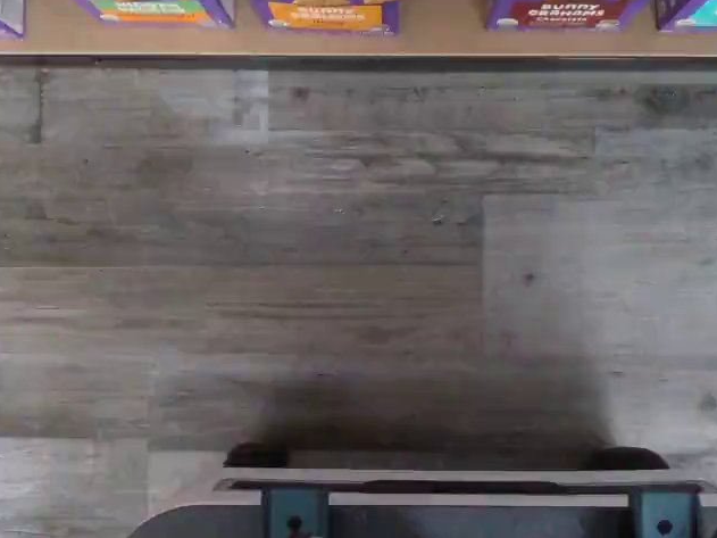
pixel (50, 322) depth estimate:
80.9 centimetres
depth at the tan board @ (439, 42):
72.4 centimetres
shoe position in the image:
no shoe in this image
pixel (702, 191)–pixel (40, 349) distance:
78.4 centimetres
